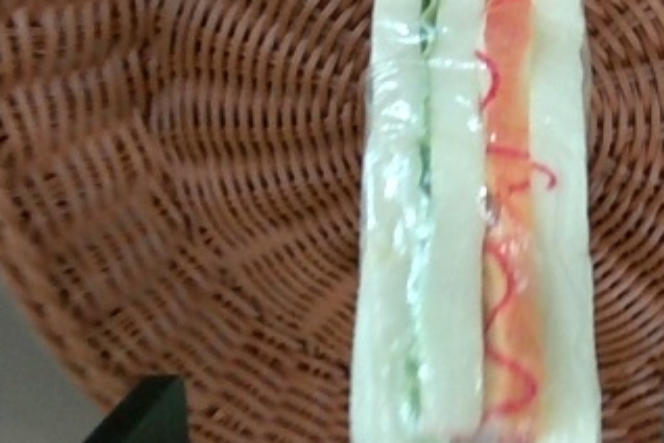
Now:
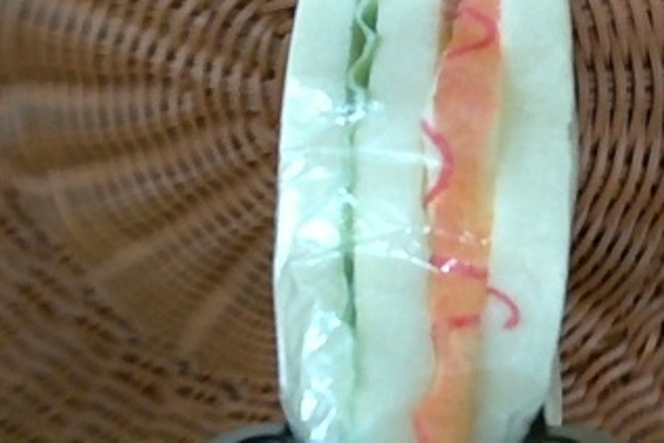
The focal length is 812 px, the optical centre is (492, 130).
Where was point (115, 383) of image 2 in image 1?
[246, 356]
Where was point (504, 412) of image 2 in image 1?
moved
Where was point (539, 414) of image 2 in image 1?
on the gripper
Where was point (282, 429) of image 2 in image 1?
on the gripper
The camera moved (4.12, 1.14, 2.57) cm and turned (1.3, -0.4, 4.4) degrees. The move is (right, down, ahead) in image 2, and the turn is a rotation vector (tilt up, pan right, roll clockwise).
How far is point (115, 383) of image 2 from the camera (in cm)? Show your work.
Same point in image 1: (246, 356)
Lens distortion: small
Corrected for the turn = (246, 356) rotated by (-1.3, 0.4, -4.4) degrees = (269, 394)
Shift in x = 269 - 115 = 154 px
Pixels from centre = 269 - 492 = -223 px
Depth = (focal length · move right - pixels from centre · move ahead) / shift = (812 · 4.12 - (-223) · 2.57) / 154 = (3345.44 - (-573.11)) / 154 = 3918.55 / 154 = 25.4 cm
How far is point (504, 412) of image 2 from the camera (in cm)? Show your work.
Same point in image 1: it moved, so can't triangulate
Estimated depth ≈ 12.3 cm
